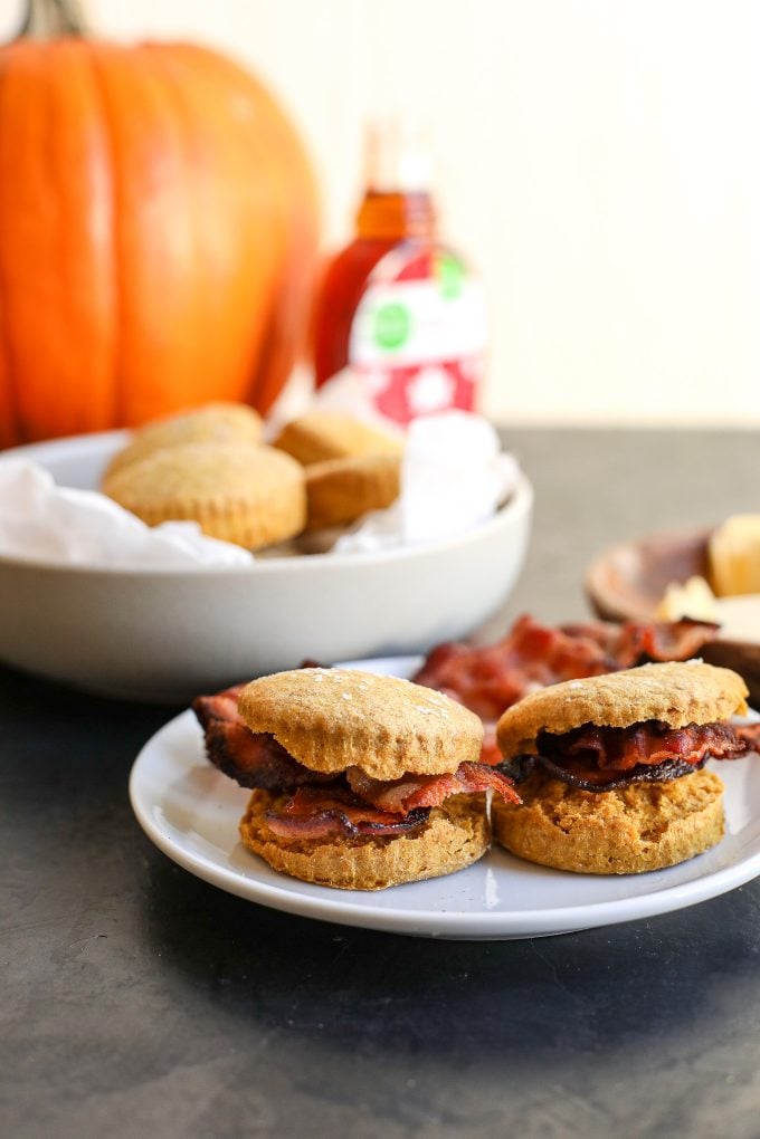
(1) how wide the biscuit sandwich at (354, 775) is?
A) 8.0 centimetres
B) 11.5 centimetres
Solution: A)
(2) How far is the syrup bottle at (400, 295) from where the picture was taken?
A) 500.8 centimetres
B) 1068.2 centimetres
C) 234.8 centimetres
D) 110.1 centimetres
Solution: D)
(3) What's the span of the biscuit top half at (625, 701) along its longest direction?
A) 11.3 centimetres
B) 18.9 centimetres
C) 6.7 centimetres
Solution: C)
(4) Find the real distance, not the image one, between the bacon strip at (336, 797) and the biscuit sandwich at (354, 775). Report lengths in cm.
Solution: 1.0 centimetres.
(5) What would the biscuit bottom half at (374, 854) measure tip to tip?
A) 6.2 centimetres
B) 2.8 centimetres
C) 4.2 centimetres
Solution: A)
